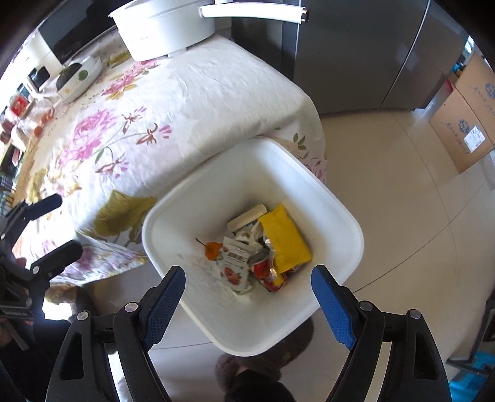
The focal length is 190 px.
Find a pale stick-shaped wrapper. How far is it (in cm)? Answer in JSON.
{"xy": [247, 216], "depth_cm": 42.1}
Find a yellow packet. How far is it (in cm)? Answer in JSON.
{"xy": [286, 237], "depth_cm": 35.9}
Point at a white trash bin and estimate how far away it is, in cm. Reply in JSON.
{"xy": [320, 211], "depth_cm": 24.6}
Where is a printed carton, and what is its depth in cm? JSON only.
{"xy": [234, 266], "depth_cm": 38.3}
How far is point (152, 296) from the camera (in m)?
0.076
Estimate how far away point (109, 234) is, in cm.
22.1
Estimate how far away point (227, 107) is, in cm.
20.3
